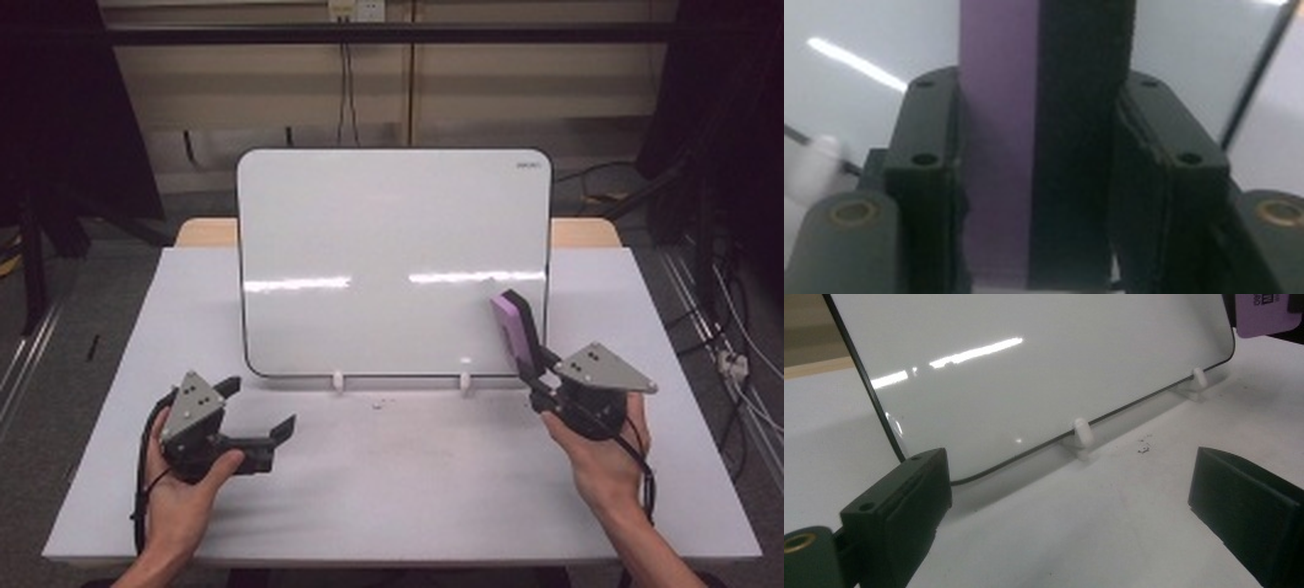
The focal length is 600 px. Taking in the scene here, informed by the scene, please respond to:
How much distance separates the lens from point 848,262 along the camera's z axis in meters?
0.060

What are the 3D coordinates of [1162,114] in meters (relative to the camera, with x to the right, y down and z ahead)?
(0.017, -0.005, 0.090)

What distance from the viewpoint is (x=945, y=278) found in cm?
7.7

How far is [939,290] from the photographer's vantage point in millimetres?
77

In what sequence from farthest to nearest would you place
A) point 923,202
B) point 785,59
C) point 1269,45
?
1. point 785,59
2. point 1269,45
3. point 923,202

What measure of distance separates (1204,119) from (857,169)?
0.341ft

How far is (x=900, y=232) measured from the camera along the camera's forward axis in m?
0.069

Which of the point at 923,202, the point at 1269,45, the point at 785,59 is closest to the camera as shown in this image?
the point at 923,202

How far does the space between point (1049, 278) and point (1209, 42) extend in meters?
0.094

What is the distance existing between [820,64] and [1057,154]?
11.7 cm

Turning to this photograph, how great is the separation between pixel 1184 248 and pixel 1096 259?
0.081 ft

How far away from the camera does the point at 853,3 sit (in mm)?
182

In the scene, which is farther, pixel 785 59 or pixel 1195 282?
pixel 785 59

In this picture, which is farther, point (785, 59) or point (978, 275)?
point (785, 59)

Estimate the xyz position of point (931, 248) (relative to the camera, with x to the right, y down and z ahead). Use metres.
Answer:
(-0.014, 0.013, 0.076)

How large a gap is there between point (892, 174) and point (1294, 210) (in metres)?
0.048

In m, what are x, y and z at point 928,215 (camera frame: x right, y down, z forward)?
(-0.015, 0.008, 0.075)

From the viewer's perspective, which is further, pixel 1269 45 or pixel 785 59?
pixel 785 59

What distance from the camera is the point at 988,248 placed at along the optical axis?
0.098 metres

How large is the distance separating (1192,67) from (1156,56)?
1.0 centimetres

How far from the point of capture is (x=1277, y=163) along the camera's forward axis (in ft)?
0.908

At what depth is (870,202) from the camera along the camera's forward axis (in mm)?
71

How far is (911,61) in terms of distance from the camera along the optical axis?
18.0 centimetres
